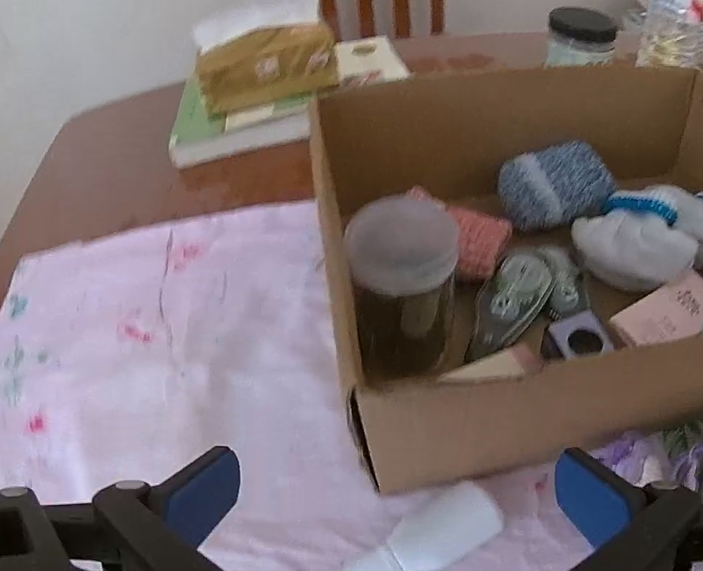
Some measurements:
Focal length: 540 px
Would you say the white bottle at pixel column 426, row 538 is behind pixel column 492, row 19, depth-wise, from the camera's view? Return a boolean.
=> false
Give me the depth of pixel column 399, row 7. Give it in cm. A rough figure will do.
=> 113 centimetres
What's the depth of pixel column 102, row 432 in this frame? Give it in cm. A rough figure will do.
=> 29 centimetres
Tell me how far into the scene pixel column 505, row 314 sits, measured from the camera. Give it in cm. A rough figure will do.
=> 30 centimetres
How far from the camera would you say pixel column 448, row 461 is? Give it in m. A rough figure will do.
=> 0.22 metres
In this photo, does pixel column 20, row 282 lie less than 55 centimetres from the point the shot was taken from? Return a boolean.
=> true
